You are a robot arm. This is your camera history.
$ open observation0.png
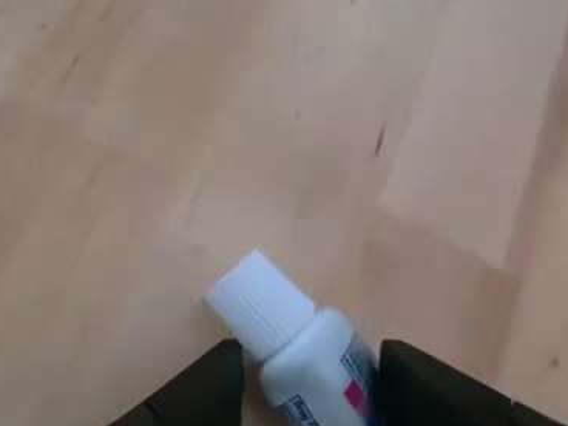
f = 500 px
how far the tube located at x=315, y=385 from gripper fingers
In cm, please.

1.8 cm

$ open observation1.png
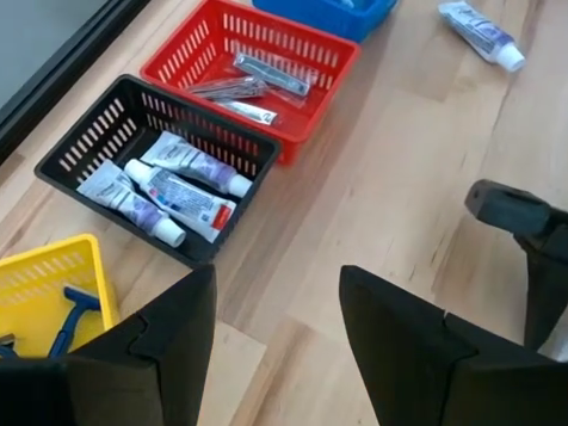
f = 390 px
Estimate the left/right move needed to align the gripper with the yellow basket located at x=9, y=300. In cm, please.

left by 18.1 cm

